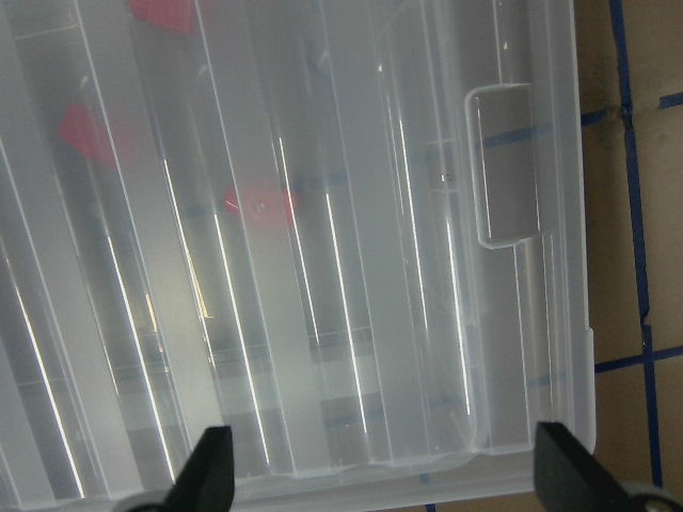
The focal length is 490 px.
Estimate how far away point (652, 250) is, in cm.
45.6
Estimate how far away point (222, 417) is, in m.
0.32
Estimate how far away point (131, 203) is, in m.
0.28
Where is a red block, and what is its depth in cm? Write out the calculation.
Location: (172, 15)
Endpoints: (137, 17), (193, 17)
Apparent size = 193 - 137 = 56 px
Real size ≈ 3.0 cm
Depth = focal length · real size / apparent size = 490 · 3.0 / 56 = 26.2 cm
